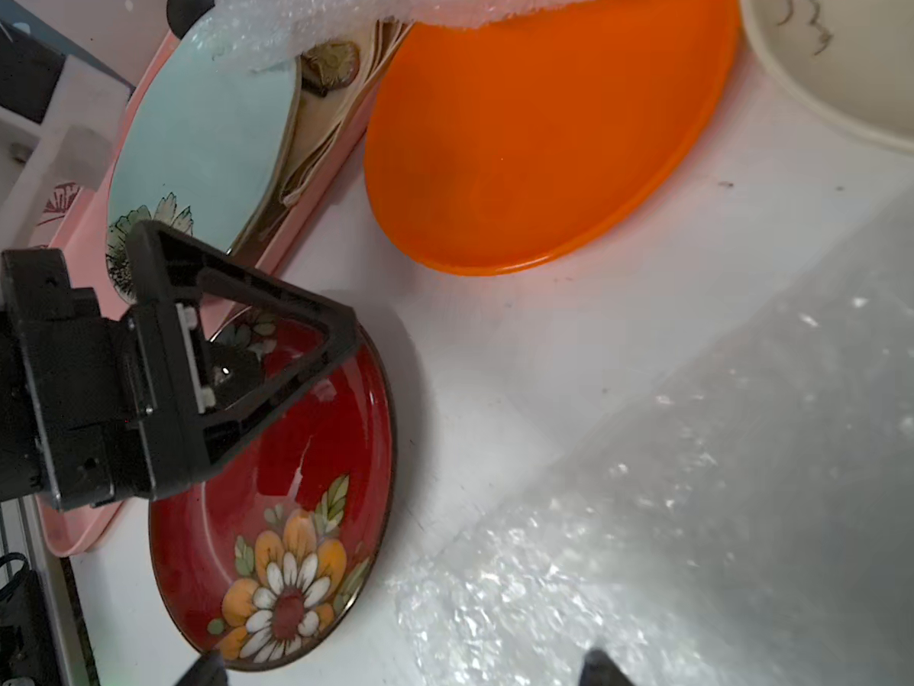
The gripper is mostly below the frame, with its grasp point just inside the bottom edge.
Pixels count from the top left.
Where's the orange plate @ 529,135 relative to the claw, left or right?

right

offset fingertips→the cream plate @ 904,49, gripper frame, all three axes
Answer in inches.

5.6 right; 4.0 up; 4.3 forward

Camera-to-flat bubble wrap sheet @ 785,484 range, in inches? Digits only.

5.6

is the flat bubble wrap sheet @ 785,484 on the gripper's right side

Yes.

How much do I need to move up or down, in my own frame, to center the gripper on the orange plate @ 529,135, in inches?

3.1 up

